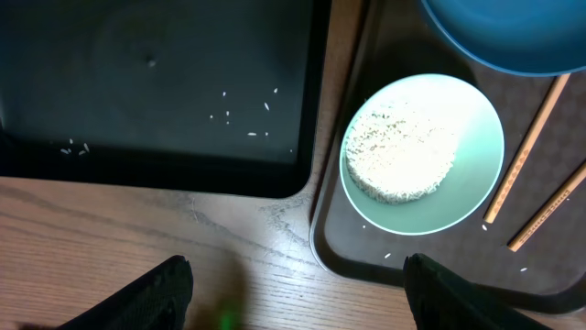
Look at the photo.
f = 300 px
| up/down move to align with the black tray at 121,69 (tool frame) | Up 3.8 cm |
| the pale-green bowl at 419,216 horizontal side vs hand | Right |
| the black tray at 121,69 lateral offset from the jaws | Left 13.9 cm |
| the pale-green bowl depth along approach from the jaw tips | 13.1 cm |
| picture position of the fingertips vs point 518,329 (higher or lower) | Higher |
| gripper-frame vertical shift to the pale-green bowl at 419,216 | Down 7.4 cm |
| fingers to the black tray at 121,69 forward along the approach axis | 17.4 cm |
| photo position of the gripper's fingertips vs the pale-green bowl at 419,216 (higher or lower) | Lower |
